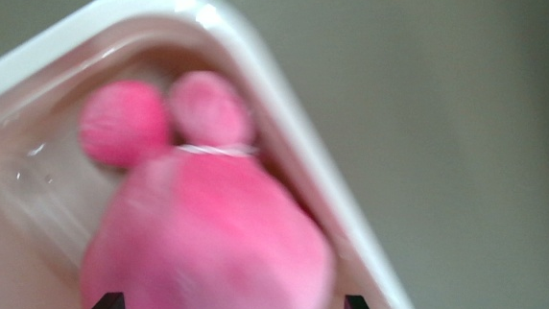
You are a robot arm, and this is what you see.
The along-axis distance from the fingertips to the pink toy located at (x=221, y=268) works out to 0.032 meters.
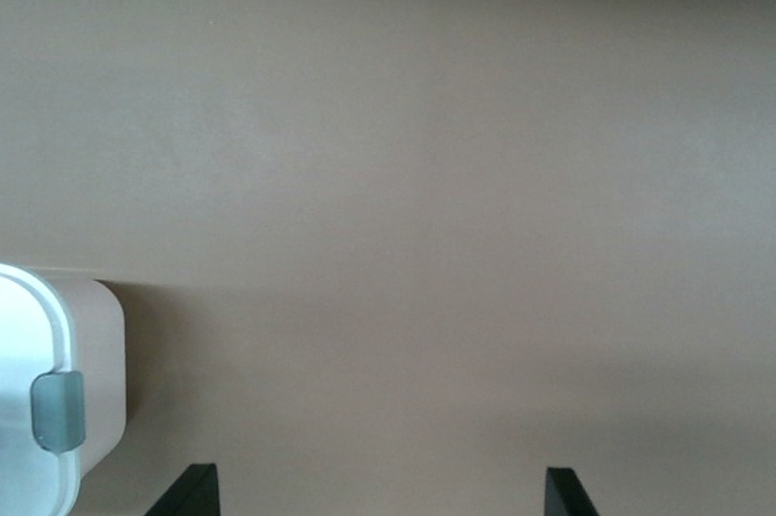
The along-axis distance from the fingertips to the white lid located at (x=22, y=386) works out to 0.278 meters.
